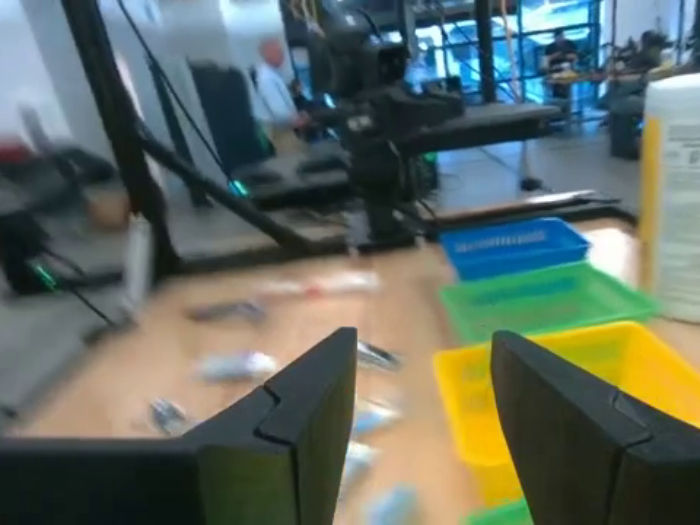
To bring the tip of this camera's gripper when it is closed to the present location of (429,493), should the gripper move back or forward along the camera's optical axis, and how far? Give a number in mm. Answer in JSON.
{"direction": "forward", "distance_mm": 184}

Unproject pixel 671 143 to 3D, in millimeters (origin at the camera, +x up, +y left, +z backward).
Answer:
(100, -269, -372)

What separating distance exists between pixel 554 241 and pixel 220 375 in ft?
1.365

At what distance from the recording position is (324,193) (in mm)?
1083

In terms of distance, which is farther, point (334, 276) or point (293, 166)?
point (293, 166)

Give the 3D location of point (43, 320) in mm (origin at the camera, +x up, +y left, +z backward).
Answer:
(-83, 441, -713)

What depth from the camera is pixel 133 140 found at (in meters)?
0.708

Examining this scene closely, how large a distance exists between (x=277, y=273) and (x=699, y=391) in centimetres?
56.7

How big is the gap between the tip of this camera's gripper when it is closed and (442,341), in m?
0.364

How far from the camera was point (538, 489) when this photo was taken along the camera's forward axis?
0.078 metres

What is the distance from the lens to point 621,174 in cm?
394.9

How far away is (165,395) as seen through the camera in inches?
18.05

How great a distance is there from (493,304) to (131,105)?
0.587 m

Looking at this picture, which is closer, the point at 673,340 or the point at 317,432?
the point at 317,432

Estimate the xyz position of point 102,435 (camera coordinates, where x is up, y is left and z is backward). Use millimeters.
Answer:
(-154, 218, -435)

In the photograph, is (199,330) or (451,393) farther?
(199,330)

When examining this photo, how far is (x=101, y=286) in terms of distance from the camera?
80.3cm

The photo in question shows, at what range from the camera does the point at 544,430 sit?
76 millimetres

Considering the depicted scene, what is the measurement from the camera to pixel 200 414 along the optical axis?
0.420m

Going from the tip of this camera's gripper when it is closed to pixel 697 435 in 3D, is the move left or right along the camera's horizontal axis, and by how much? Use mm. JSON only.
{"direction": "right", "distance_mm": 26}

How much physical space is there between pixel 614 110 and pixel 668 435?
542.5 cm

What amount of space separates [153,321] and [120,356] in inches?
3.55

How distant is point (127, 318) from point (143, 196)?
0.639 ft

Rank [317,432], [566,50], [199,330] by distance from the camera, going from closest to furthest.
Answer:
[317,432] < [199,330] < [566,50]

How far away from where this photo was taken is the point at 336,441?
0.270 ft

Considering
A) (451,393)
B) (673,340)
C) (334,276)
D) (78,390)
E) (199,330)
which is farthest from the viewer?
(334,276)

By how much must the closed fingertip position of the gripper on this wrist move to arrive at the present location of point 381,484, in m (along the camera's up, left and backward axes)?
(-0.127, -0.002, -0.199)
